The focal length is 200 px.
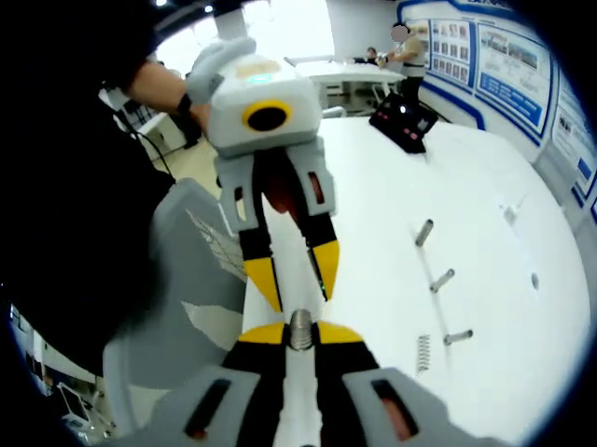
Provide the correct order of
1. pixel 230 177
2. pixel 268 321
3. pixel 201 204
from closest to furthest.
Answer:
pixel 230 177
pixel 268 321
pixel 201 204

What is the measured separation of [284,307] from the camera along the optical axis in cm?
26.3

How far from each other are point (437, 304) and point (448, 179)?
1.041 feet

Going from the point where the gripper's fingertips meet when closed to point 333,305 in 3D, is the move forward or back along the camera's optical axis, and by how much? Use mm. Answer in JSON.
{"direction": "forward", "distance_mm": 129}

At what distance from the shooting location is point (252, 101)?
3.15 inches

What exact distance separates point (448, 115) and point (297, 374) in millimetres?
3551

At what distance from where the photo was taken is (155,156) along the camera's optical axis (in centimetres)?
258.9

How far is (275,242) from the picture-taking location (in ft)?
1.092

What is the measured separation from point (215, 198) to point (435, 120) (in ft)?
1.800

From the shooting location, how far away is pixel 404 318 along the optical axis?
0.735 feet

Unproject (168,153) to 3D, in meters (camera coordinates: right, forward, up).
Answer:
(-2.482, 2.814, 1.446)

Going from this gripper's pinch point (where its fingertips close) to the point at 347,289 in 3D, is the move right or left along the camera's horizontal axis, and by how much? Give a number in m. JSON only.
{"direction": "right", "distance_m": 0.061}

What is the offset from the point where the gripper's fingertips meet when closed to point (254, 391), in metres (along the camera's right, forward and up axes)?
(-0.019, -0.081, 0.011)

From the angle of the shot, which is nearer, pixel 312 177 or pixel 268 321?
pixel 312 177

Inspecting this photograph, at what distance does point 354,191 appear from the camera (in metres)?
0.381

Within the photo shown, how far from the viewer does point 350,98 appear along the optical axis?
2311 mm

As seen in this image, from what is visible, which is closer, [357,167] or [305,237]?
[305,237]

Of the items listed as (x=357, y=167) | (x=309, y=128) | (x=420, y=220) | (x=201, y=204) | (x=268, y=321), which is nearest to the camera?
(x=309, y=128)

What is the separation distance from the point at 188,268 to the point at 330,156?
0.405 meters

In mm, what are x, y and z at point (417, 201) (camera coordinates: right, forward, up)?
(232, 342, 59)

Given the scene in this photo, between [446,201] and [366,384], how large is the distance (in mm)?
418

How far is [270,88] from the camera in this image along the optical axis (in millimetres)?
77

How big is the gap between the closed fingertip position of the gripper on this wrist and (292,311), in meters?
0.143

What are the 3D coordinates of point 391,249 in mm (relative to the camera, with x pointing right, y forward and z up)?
(144, 292, -30)

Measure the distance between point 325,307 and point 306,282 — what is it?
4.8cm

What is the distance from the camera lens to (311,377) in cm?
19.8
